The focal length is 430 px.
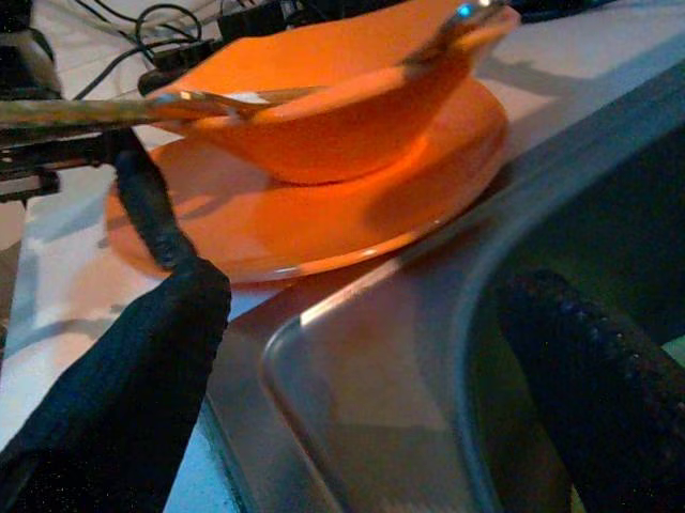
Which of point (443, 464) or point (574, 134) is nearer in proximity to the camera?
point (443, 464)

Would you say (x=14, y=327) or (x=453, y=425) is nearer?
(x=453, y=425)

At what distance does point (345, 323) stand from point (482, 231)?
0.225 feet

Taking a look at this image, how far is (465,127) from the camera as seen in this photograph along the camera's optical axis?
234mm

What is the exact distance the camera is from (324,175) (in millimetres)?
218

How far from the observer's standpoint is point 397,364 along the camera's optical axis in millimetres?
136

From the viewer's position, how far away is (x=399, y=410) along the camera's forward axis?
124 millimetres

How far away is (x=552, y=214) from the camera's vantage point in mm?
188

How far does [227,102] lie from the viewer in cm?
15.7

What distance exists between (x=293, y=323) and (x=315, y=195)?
0.284 feet

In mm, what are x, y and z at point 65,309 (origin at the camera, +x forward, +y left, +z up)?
(206, 136, -30)

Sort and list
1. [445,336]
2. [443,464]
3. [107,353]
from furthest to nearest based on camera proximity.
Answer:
1. [445,336]
2. [443,464]
3. [107,353]

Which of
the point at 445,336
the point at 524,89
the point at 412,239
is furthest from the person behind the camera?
the point at 524,89

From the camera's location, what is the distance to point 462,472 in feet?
0.356

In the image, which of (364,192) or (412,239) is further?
(364,192)

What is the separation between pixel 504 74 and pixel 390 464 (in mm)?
279

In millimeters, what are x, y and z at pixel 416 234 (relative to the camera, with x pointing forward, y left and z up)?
(169, -28, 5)

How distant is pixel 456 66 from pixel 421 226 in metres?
0.065

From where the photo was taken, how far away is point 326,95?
15.3 centimetres

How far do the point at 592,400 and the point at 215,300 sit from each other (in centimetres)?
7.4

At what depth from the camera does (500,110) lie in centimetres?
23.7

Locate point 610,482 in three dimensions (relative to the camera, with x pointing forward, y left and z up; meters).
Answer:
(0.065, -0.041, -0.036)

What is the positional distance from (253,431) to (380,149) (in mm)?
134
